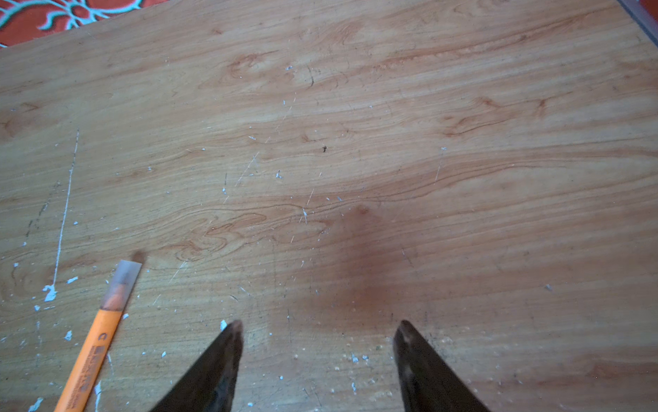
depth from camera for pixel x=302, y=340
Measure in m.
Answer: 0.17 m
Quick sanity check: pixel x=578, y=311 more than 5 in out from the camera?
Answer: yes
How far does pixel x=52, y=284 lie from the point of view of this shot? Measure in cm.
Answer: 20 cm
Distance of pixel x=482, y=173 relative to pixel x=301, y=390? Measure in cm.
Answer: 20 cm
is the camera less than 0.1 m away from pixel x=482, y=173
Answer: no
